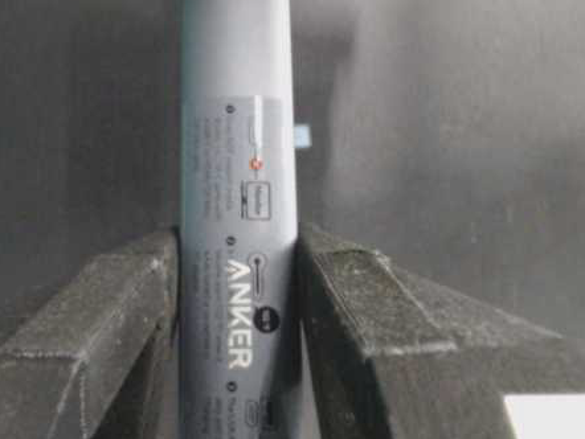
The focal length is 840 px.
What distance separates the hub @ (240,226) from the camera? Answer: Looks like 15.1 cm.
